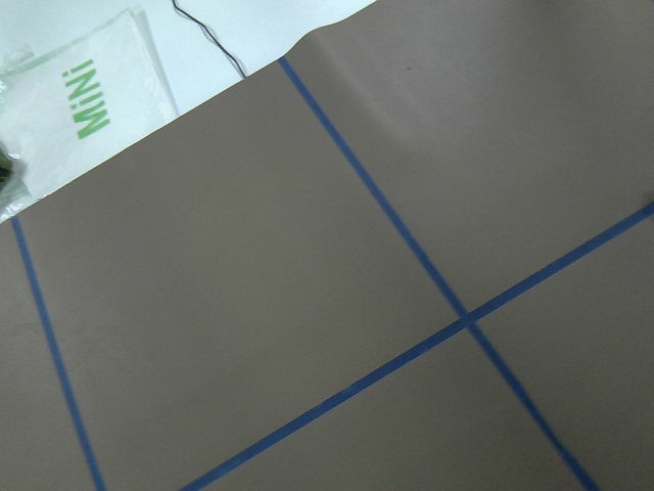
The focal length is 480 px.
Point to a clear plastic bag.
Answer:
(93, 92)

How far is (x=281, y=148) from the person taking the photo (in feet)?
1.68

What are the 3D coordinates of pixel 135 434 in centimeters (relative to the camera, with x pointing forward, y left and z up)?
(45.7, 18.5, -17.9)

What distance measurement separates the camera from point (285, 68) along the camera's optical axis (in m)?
0.53

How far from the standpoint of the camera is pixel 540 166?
1.520 feet

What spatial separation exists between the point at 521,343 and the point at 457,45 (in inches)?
12.46

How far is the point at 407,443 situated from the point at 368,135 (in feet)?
0.99

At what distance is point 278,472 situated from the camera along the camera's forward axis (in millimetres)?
427

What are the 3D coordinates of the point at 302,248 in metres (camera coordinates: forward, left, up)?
(0.479, 0.025, 0.000)

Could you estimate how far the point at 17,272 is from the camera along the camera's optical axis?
0.52 m

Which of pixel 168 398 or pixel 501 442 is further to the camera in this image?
pixel 168 398

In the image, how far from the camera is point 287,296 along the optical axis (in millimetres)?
468

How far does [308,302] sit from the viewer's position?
1.516ft

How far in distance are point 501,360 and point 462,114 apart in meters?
0.25

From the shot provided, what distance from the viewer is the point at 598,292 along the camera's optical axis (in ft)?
1.39

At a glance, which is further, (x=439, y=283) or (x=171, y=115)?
(x=171, y=115)

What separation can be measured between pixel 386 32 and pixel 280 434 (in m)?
0.43
